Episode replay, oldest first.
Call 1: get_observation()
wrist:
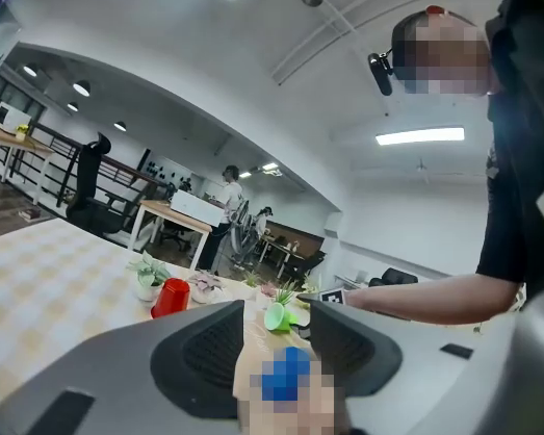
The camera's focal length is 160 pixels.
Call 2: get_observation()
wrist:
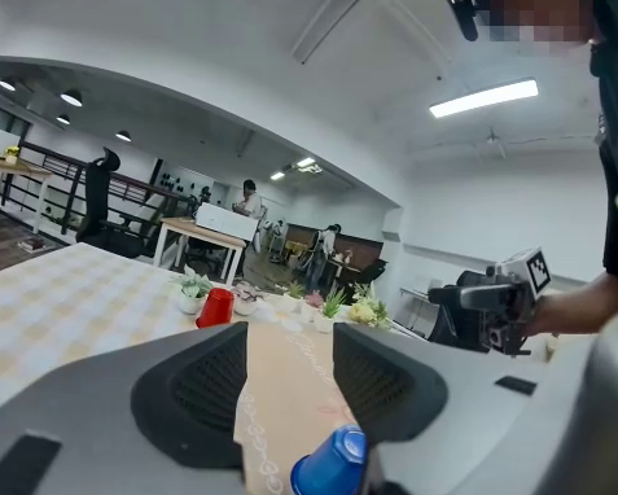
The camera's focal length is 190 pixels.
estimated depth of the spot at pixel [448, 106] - 1.63 m
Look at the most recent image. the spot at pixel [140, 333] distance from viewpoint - 0.24 m
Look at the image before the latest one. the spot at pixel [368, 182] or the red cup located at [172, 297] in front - the red cup located at [172, 297]
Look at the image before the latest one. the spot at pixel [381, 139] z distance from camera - 1.92 m
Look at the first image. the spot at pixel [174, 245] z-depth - 2.74 m
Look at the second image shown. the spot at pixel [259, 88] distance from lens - 2.04 m
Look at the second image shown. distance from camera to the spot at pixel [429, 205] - 3.20 m
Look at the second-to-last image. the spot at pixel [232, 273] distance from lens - 2.81 m
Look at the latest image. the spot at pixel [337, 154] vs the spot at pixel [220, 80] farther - the spot at pixel [337, 154]
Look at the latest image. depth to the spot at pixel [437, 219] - 3.04 m
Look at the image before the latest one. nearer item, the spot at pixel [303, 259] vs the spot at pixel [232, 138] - the spot at pixel [303, 259]
